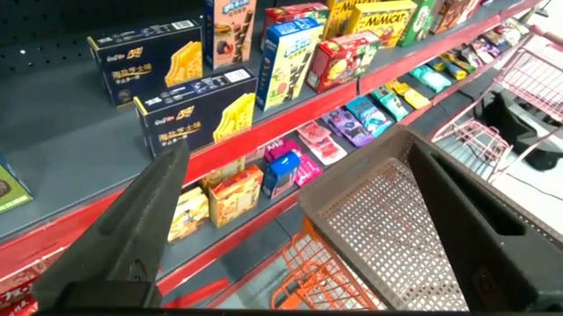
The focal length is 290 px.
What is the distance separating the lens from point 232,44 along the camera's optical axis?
569 mm

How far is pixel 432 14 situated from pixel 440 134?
1279 mm

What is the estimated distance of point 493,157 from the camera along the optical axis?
1868mm

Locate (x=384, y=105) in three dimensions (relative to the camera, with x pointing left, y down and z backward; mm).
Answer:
(-471, -224, -1255)

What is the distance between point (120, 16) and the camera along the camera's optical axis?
548mm

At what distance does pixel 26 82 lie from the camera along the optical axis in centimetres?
49.9

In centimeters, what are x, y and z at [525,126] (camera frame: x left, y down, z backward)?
(-166.4, -20.0, -189.3)

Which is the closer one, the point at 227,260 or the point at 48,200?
the point at 48,200

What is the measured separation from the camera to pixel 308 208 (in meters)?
0.506

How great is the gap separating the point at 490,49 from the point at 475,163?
731 millimetres

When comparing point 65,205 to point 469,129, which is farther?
point 469,129

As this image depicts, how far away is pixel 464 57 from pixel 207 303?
187.2 centimetres

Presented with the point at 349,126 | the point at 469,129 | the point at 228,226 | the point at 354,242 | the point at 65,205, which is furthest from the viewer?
the point at 469,129

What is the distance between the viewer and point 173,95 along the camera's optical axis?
36.9 cm

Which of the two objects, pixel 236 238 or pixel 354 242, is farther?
pixel 236 238

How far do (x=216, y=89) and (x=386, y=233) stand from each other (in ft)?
1.431

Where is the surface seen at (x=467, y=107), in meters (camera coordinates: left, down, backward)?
(-1.116, -0.289, -1.664)

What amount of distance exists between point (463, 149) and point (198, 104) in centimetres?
200.8

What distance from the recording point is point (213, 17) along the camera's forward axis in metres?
0.503

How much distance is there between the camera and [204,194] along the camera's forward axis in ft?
2.593

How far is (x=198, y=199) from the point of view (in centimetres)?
73.3

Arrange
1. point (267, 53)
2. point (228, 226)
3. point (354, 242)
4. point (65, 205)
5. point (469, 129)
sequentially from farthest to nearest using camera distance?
point (469, 129) > point (228, 226) > point (354, 242) > point (267, 53) > point (65, 205)

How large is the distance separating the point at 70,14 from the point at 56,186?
0.313 meters
